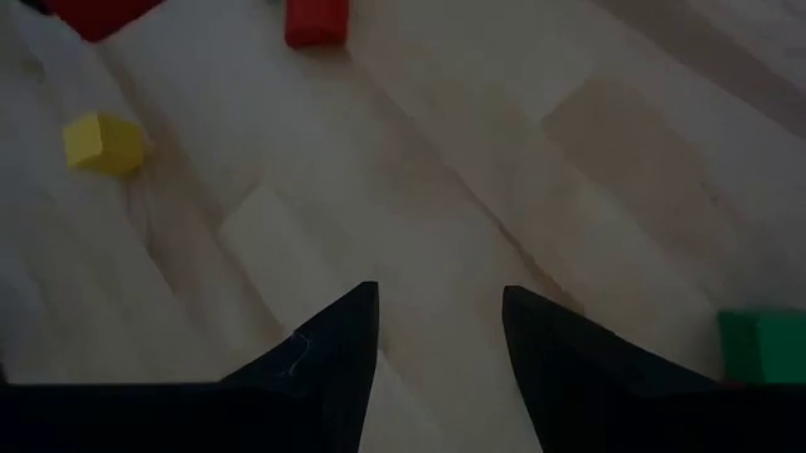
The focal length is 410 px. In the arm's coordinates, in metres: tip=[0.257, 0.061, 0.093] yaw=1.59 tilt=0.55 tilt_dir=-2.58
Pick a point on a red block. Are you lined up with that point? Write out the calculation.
Red block: at (315, 23)
Where the gripper would land: (490, 285)
Gap right in the image ≈ -0.094 m
Gap up in the image ≈ 0.149 m
Image right, in the arm's axes = (cos(yaw), sin(yaw)) = (cos(1.59), sin(1.59)) = (-0.019, 1.000)
Image up, in the arm's axes = (-sin(yaw), cos(yaw)) = (-1.000, -0.019)
Move = gap right · image right + gap up · image up = -0.094 · (-0.019, 1.000) + 0.149 · (-1.000, -0.019) = (-0.147, -0.097) m
Target = tip + move = (0.257, 0.061) + (-0.147, -0.097) = (0.110, -0.036) m
Length of the move = √((-0.147)² + (-0.097)²) = 0.176 m
Lined up (within 0.02 m)? 0.176 ≥ 0.02, so no
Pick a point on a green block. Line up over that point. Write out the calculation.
Green block: at (760, 346)
Where the gripper would land: (490, 285)
Gap right in the image ≈ 0.104 m
Gap up in the image ≈ -0.022 m
Image right, in the arm's axes = (cos(yaw), sin(yaw)) = (cos(1.59), sin(1.59)) = (-0.019, 1.000)
Image up, in the arm's axes = (-sin(yaw), cos(yaw)) = (-1.000, -0.019)
Move = gap right · image right + gap up · image up = 0.104 · (-0.019, 1.000) + (-0.022) · (-1.000, -0.019) = (0.020, 0.104) m
Target = tip + move = (0.257, 0.061) + (0.020, 0.104) = (0.277, 0.165) m
Length of the move = √(0.020² + 0.104²) = 0.106 m
Lined up already (within 0.02 m)? 0.106 ≥ 0.02, so no
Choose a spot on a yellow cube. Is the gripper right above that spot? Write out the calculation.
Yellow cube: at (103, 142)
Where the gripper would land: (490, 285)
Gap right in the image ≈ -0.233 m
Gap up in the image ≈ 0.086 m
Image right, in the arm's axes = (cos(yaw), sin(yaw)) = (cos(1.59), sin(1.59)) = (-0.019, 1.000)
Image up, in the arm's axes = (-sin(yaw), cos(yaw)) = (-1.000, -0.019)
Move = gap right · image right + gap up · image up = -0.233 · (-0.019, 1.000) + 0.086 · (-1.000, -0.019) = (-0.082, -0.235) m
Target = tip + move = (0.257, 0.061) + (-0.082, -0.235) = (0.175, -0.174) m
Length of the move = √((-0.082)² + (-0.235)²) = 0.249 m
Lined up (within 0.02 m)? 0.249 ≥ 0.02, so no
